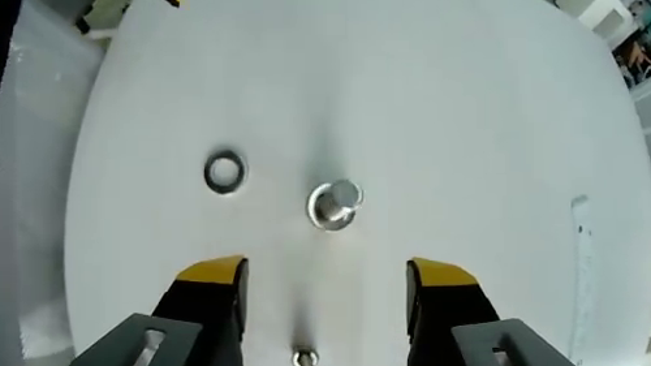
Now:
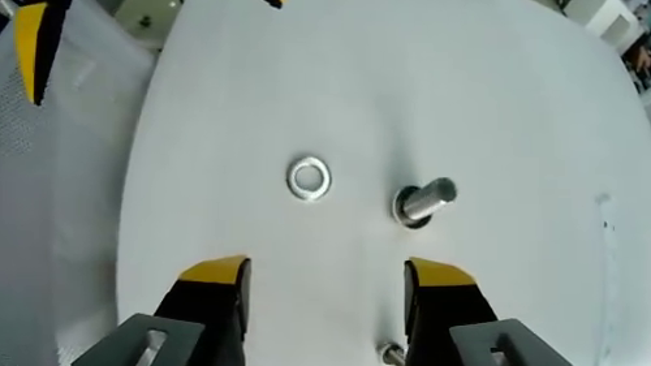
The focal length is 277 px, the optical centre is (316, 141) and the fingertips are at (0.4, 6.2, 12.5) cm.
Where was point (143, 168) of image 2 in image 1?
[86, 162]
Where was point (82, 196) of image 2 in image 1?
[37, 189]
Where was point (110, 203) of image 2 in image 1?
[60, 196]
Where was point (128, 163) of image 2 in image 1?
[73, 159]
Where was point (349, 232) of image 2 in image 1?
[267, 230]
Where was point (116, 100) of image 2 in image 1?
[68, 96]
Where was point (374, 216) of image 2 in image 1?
[292, 215]
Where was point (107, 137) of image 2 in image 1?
[61, 130]
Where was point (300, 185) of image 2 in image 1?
[218, 180]
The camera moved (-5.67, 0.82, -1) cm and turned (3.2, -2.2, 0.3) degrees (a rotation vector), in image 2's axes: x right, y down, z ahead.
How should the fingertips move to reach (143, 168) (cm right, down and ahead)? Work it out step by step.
Same point in image 1: (86, 162)
Lens distortion: too large to triangulate
Depth by eye ~ 21.5 cm
Right of the camera ~ -15.7 cm
Down from the camera ~ 2.5 cm
Offset = (right, down, depth) - fingertips = (-15.7, 2.5, 21.5) - (0.4, 6.2, 12.5) = (-16.1, -3.7, 9.0) cm
Between the fingers? no
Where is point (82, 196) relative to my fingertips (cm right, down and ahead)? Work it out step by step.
Same point in image 1: (37, 189)
Lens distortion: too large to triangulate
Depth by eye ~ 18.2 cm
Right of the camera ~ -21.5 cm
Down from the camera ~ 5.0 cm
Offset = (right, down, depth) - fingertips = (-21.5, 5.0, 18.2) - (0.4, 6.2, 12.5) = (-21.9, -1.2, 5.7) cm
Between the fingers? no
